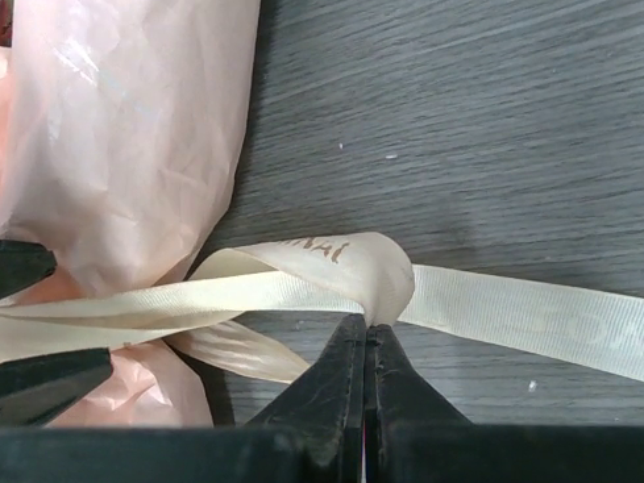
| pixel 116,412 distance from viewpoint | 0.22 m. |
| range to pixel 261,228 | 0.24 m. |
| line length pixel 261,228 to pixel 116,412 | 0.09 m. |
